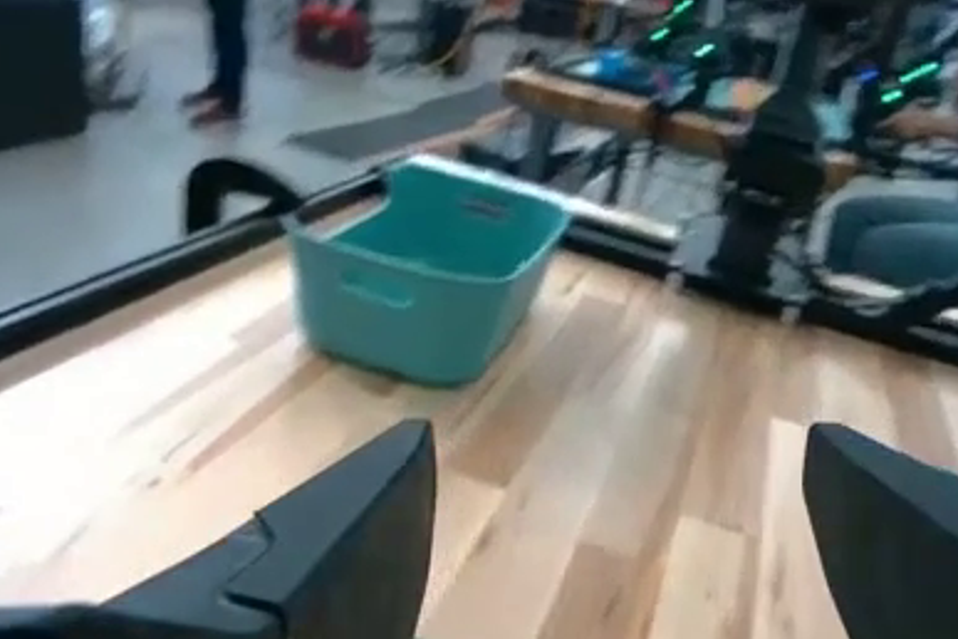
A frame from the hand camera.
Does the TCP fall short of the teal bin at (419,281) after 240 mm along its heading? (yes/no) yes
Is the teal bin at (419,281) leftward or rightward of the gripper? left
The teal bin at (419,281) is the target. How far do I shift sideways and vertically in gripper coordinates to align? 96 mm to the left / 76 mm down
